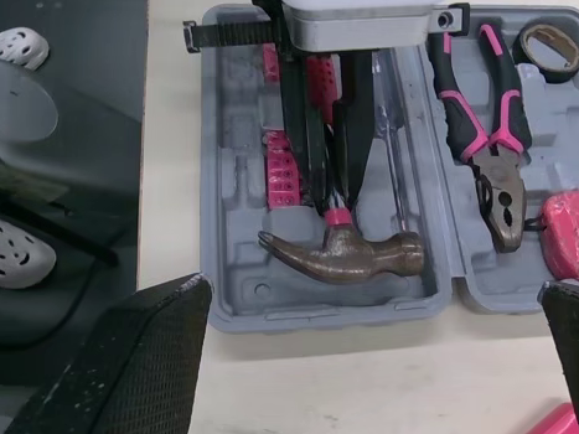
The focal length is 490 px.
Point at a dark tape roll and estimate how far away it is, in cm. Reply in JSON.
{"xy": [544, 32], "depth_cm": 31.6}
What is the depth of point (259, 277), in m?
0.241
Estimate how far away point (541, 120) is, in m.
0.285
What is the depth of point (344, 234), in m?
0.219
